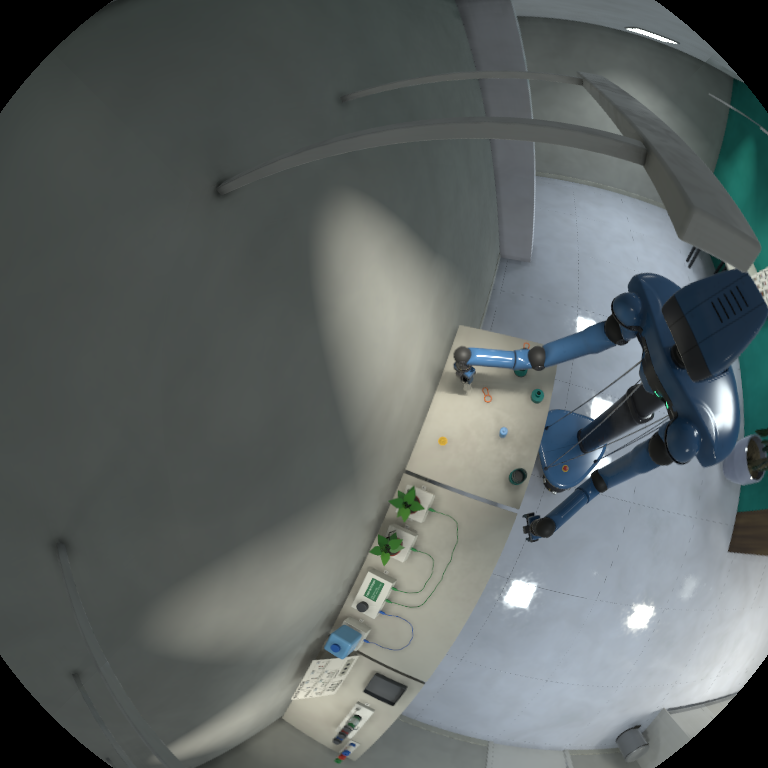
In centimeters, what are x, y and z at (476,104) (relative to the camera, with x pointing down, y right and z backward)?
(-181.8, 60.2, -112.7)

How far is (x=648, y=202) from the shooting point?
228.1 centimetres

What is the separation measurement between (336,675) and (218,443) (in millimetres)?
1598

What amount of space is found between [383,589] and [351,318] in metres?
1.245

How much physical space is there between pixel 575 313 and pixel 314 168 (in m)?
2.634

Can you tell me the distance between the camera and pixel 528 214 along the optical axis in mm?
2035

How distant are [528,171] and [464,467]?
2296 mm

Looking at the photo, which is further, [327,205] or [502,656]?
[502,656]

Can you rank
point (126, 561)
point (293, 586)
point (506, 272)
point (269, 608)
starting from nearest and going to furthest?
point (126, 561), point (269, 608), point (293, 586), point (506, 272)

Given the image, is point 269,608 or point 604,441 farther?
point 604,441

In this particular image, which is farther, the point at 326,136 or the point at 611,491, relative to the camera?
the point at 611,491

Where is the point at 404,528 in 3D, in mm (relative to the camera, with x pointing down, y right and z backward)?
(724, 103, -1291)

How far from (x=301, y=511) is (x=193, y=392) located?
1.635 ft

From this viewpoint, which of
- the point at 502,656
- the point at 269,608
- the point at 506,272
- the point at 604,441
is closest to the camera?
the point at 269,608

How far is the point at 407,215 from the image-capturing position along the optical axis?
2.685 ft

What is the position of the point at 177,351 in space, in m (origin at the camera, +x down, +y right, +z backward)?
(-0.048, -0.308, -0.343)

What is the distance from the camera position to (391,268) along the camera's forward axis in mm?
826

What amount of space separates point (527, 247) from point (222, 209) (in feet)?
9.544

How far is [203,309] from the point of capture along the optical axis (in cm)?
36.5

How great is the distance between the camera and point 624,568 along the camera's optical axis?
127.7cm

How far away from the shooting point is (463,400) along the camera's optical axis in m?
1.464

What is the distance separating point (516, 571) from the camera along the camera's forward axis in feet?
5.295

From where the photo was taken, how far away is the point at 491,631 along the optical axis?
1.458 meters
